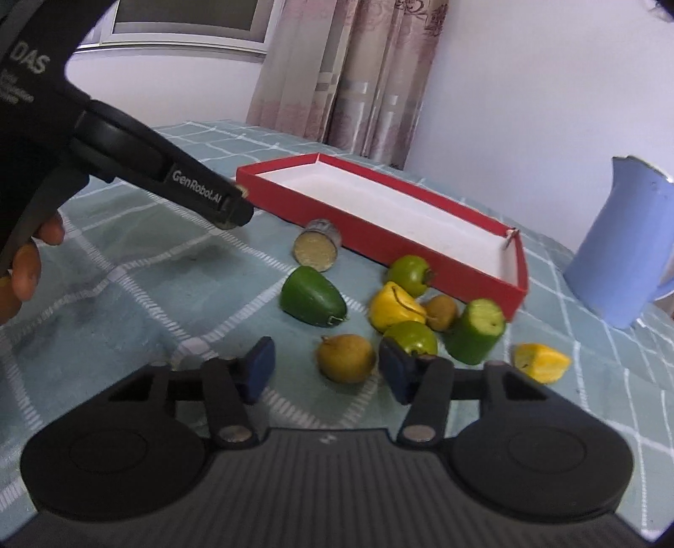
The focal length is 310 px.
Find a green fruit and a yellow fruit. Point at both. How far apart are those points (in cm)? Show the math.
Green fruit: pixel (310, 297), depth ≈ 19.1 cm
Yellow fruit: pixel (391, 305), depth ≈ 20.2 cm
Offset across the image ≈ 5.3 cm
Depth offset = 20.2 - 19.1 = 1.1 cm
Distance = sqrt(offset across the image^2 + depth offset^2) = sqrt(5.3^2 + 1.1^2) = 5.4 cm
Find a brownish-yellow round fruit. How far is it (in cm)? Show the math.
Location: (345, 358)
Opposite edges: (346, 334), (346, 383)
Span in pixels = 383 - 334 = 49 px
Actual span ≈ 2.6 cm
Depth = focal length * actual span / span in pixels = 310 * 2.6 / 49 = 16.4 cm
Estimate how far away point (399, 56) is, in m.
0.948
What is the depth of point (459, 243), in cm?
36.7
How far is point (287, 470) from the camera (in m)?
0.047
